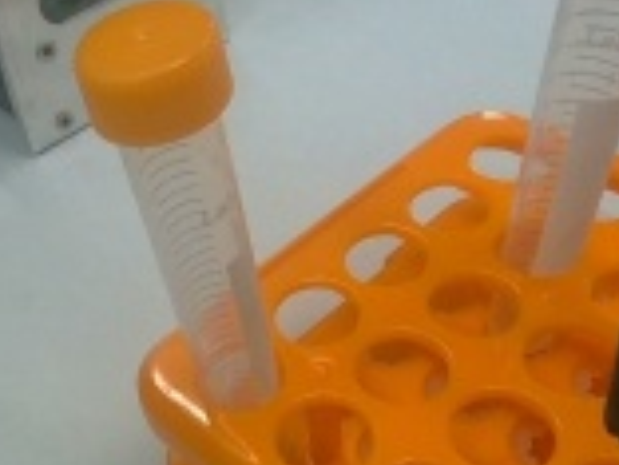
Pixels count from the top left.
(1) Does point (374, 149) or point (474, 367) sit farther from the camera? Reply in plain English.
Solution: Point (374, 149).
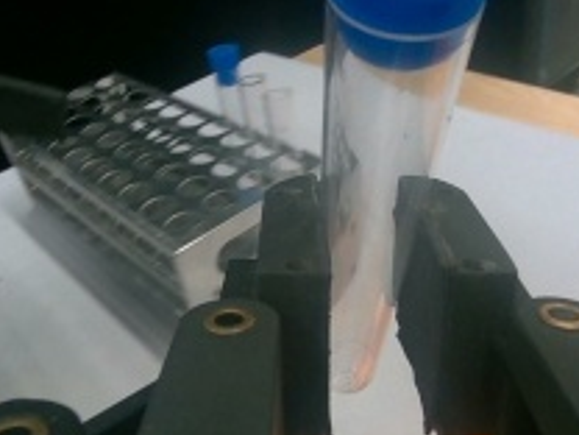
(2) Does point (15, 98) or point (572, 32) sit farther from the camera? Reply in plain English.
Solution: Point (572, 32).
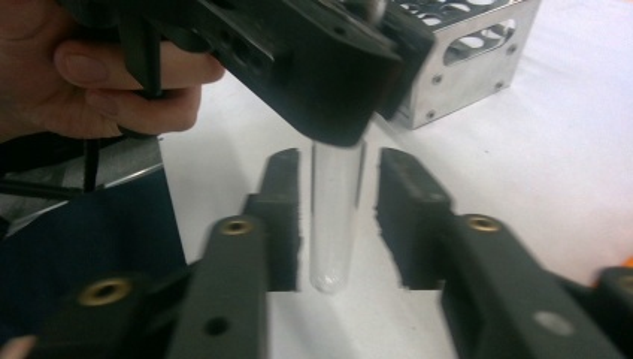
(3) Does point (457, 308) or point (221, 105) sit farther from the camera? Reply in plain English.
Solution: Point (221, 105).
